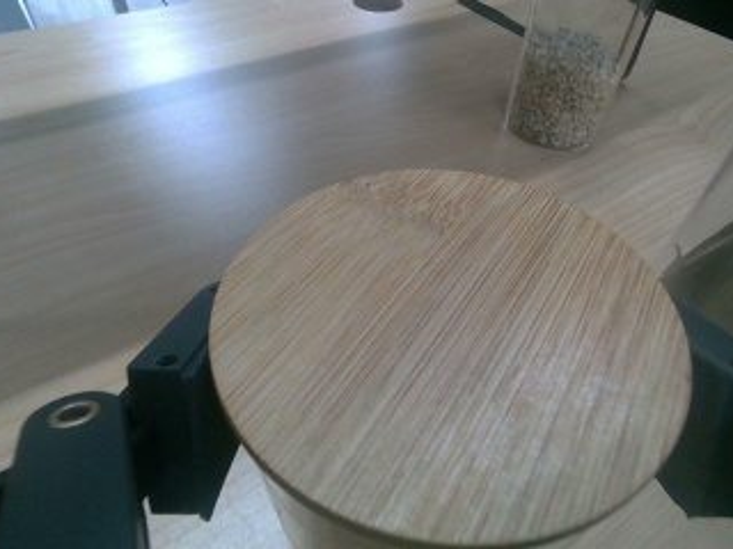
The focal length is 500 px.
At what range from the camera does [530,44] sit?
0.30 m

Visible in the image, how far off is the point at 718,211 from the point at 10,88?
433 millimetres

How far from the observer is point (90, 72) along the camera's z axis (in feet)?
1.24

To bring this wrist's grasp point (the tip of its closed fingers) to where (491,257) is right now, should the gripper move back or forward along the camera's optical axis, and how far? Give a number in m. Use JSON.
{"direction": "back", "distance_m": 0.045}

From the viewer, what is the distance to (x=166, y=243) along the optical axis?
259 mm

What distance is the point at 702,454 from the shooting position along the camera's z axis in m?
0.07

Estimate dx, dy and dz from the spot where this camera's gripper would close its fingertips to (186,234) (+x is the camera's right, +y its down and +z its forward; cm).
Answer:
(-10.8, -2.9, 15.2)

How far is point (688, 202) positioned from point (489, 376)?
0.30 meters

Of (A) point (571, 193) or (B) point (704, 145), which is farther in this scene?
(B) point (704, 145)

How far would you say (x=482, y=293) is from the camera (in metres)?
0.06

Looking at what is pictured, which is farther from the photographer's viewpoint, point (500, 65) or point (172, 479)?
point (500, 65)

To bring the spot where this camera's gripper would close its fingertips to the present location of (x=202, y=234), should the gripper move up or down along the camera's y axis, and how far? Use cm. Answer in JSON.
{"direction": "up", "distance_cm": 2.9}

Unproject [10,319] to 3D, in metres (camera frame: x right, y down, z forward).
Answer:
(-0.159, 0.020, 0.227)

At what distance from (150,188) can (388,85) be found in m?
0.19

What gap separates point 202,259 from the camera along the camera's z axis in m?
0.25

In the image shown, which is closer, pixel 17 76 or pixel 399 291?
pixel 399 291

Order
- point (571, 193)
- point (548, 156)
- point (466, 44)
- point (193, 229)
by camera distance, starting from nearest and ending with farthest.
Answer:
point (193, 229) → point (571, 193) → point (548, 156) → point (466, 44)

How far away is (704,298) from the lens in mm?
162

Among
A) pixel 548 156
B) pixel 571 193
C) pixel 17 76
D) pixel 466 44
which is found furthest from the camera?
pixel 466 44

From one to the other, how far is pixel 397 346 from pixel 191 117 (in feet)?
1.07

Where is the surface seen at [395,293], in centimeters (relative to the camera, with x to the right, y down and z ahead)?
(0.4, 0.3, 6.5)

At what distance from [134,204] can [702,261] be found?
10.63 inches

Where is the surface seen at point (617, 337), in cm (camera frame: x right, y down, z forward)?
(3.1, 0.8, 6.0)

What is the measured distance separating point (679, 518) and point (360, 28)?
42.8cm

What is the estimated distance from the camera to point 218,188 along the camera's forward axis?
29.0 centimetres

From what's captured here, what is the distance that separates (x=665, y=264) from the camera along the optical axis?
0.844 feet

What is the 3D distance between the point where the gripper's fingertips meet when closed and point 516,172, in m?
0.22
